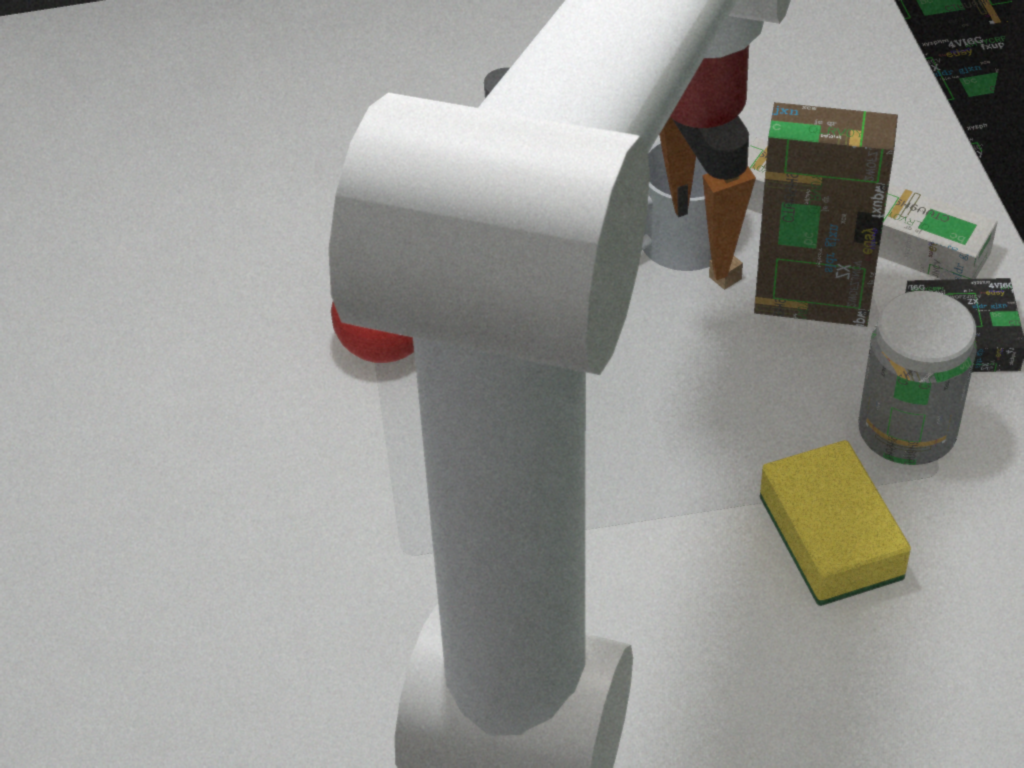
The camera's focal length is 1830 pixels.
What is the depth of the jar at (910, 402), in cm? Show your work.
Actual span ≈ 12.9 cm
Edge pixels: (897, 462), (935, 292)
Apparent span = √((935 - 897)² + (462 - 292)²) = 174 px
Depth = focal length · actual span / apparent span = 1830 · 12.9 / 174 = 135.7 cm
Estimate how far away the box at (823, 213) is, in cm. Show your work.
Actual span ≈ 8.8 cm
Edge pixels: (762, 207), (883, 220)
Apparent span = √((883 - 762)² + (220 - 207)²) = 122 px
Depth = focal length · actual span / apparent span = 1830 · 8.8 / 122 = 132.0 cm
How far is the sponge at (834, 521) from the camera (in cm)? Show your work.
Actual span ≈ 10.7 cm
Edge pixels: (798, 454), (871, 589)
Apparent span = √((871 - 798)² + (589 - 454)²) = 153 px
Depth = focal length · actual span / apparent span = 1830 · 10.7 / 153 = 128.0 cm
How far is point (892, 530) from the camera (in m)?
1.238
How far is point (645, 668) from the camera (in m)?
1.220
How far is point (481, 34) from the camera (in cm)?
166.1
